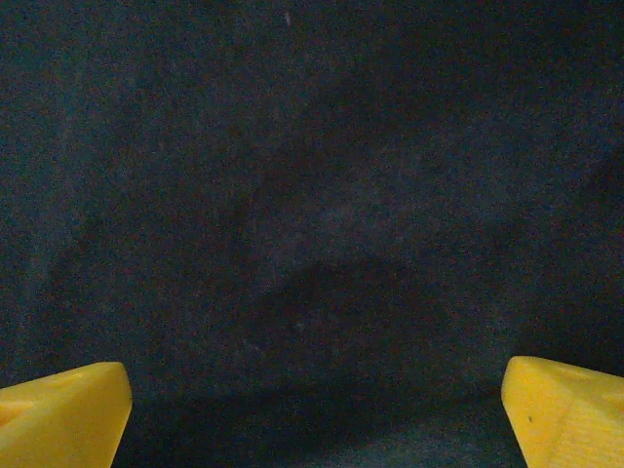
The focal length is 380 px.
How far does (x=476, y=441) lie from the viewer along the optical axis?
0.321 ft

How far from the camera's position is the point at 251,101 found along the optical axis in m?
0.108

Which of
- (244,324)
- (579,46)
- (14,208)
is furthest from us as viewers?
(14,208)

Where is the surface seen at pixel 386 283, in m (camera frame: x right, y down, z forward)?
(0.020, 0.013, 0.102)

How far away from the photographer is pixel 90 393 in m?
0.079

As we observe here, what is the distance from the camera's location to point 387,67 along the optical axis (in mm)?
96

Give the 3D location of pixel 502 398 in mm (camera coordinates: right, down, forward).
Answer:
(48, 42, 96)

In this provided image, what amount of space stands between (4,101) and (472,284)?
0.570ft

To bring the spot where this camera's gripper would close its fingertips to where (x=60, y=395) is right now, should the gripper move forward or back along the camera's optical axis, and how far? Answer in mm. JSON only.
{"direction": "back", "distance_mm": 21}

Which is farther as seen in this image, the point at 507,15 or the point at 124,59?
the point at 124,59

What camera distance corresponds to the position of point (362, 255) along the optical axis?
103 mm

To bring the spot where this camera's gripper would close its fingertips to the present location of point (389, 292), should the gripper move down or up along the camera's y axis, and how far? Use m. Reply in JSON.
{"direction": "up", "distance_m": 0.020}

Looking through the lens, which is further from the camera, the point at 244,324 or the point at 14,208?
the point at 14,208

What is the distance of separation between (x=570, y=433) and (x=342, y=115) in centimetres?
8.6

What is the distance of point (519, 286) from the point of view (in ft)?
0.301

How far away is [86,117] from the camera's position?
12.9 cm

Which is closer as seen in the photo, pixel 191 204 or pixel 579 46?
pixel 579 46

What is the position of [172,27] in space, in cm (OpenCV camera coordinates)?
(-4.3, -6.3, 11.5)

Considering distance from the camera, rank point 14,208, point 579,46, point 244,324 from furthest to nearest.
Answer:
point 14,208 > point 244,324 > point 579,46

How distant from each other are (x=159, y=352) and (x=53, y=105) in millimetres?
95

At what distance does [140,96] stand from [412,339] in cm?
11.1

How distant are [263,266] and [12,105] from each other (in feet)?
0.381

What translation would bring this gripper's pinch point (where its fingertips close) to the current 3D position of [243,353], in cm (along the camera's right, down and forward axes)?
(-2.3, 0.2, 2.5)

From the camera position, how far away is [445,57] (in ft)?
0.302

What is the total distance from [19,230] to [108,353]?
5.9 centimetres

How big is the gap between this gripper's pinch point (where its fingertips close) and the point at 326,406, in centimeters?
2.3

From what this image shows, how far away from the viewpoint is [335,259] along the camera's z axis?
0.106m
